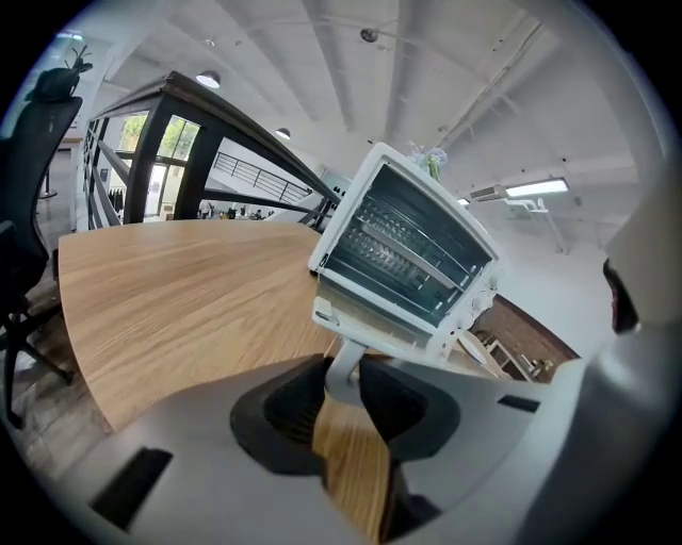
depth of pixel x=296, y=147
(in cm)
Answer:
522.3 cm
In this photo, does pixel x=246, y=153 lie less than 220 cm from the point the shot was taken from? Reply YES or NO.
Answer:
NO
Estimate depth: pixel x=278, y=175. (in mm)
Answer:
5906 mm
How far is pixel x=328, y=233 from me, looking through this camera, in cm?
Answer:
28.3 cm
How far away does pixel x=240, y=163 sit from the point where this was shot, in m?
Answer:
5.714 m
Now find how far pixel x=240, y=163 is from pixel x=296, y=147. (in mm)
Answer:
2854 mm
